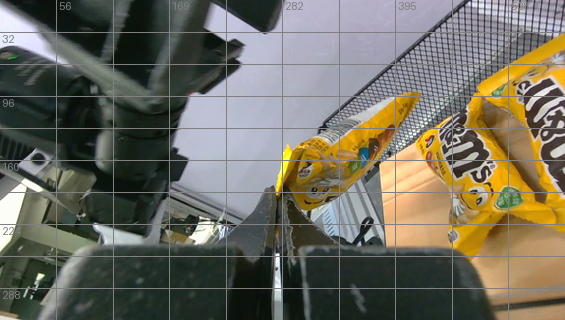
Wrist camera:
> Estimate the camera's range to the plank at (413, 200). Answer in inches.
around 9.9 inches
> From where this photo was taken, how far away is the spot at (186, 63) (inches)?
around 4.4 inches
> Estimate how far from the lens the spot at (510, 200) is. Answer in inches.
around 6.3 inches
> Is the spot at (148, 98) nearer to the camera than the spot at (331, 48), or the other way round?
the spot at (148, 98)
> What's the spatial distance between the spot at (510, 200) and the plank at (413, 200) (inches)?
around 3.7 inches
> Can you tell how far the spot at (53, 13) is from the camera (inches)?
around 4.5 inches
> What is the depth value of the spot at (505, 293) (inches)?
around 6.5 inches
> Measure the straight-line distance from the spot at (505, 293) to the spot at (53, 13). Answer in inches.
around 10.4 inches
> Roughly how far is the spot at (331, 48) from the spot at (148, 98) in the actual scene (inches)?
around 18.7 inches
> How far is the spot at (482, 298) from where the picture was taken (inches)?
around 1.2 inches
